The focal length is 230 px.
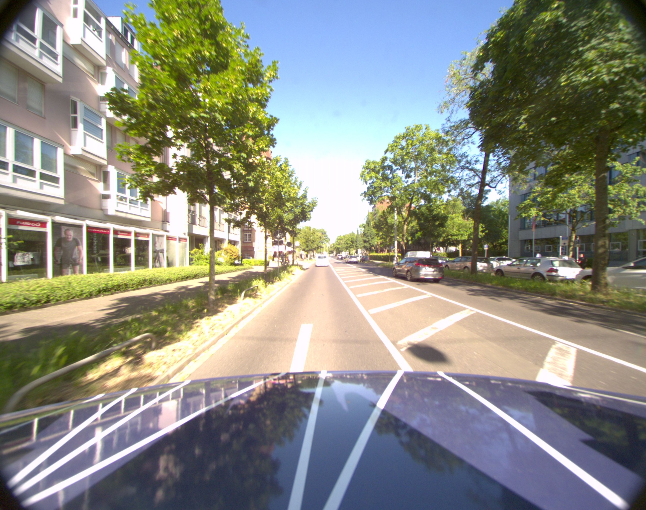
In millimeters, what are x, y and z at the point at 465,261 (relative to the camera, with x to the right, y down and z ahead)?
(11028, 292, 17648)

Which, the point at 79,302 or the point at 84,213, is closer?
the point at 79,302

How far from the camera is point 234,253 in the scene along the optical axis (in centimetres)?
1898

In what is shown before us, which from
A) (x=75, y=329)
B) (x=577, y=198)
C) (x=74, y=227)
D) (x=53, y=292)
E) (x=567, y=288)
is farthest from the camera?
(x=577, y=198)

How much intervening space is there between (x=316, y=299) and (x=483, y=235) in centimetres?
4398

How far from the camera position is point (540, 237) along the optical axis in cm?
3438

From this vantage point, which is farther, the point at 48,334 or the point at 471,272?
the point at 471,272

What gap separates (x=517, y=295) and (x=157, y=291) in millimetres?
14723

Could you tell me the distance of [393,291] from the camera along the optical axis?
9582 mm

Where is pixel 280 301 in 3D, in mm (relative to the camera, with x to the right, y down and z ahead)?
(-1618, 1640, 8455)

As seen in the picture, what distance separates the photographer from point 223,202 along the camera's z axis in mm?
5914

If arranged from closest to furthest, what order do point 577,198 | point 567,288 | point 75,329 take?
point 75,329 → point 567,288 → point 577,198

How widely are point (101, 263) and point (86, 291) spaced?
8510mm

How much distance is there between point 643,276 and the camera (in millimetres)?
7712

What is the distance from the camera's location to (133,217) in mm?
14519

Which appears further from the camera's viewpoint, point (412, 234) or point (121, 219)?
point (412, 234)

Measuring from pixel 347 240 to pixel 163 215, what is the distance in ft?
166

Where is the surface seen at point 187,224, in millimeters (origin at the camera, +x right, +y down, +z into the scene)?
(-11454, -2741, 18978)

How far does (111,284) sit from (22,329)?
3411 millimetres

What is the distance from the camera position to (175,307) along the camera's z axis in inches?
258

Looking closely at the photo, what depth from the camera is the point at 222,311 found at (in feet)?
19.4

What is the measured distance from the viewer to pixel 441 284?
12.5 meters

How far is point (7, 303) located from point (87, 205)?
9.89m
